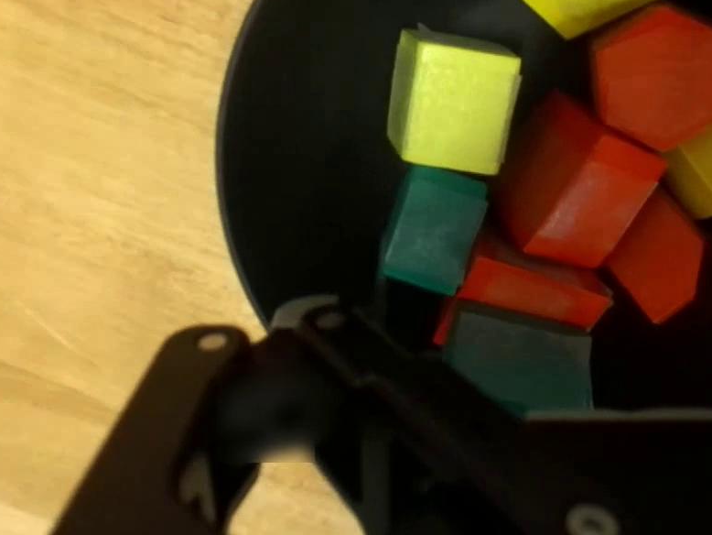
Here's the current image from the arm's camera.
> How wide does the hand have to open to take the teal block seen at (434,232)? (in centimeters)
It's about 2.5 cm across.
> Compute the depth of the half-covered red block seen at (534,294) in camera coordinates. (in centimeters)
The depth is 19.0 cm.
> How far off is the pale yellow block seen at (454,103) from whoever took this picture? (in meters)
0.184 m or so.
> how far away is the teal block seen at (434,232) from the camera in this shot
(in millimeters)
190 mm or so.
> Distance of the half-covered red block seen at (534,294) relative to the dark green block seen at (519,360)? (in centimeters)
~1.9 cm
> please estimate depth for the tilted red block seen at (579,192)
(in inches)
About 7.3 in.
